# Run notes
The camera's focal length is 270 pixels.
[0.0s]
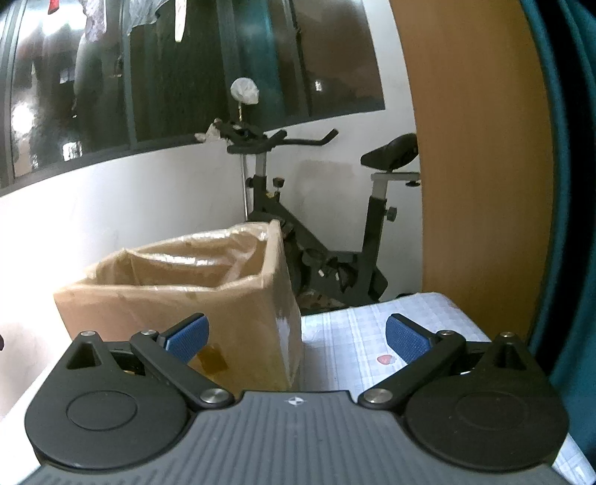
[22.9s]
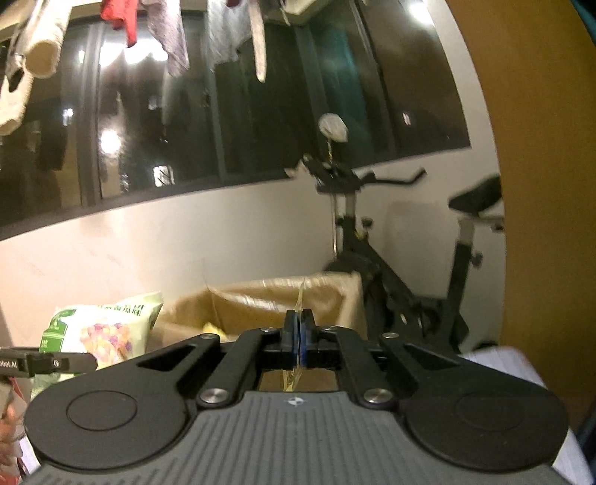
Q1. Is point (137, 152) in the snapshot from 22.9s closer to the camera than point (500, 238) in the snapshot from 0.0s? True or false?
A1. false

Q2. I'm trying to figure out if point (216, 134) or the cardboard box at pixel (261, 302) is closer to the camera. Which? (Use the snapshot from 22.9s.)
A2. the cardboard box at pixel (261, 302)

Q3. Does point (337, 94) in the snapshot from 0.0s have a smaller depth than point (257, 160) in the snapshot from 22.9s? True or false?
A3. true

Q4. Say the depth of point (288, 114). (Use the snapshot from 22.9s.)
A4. 70.1 inches

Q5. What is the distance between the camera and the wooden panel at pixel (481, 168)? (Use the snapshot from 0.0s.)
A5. 18.2 inches

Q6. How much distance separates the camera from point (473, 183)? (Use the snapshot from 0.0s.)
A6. 18.9 inches

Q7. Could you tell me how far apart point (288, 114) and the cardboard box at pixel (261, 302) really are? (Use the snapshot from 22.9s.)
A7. 64.7 inches

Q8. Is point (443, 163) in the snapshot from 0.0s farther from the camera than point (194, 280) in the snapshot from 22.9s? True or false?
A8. false

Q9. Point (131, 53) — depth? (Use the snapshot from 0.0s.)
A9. 45.7 inches

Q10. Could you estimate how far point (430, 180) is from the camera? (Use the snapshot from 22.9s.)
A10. 46.9 inches

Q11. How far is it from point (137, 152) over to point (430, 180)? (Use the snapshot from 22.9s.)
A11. 60.1 inches

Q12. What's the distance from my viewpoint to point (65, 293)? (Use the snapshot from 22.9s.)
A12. 37.9 inches

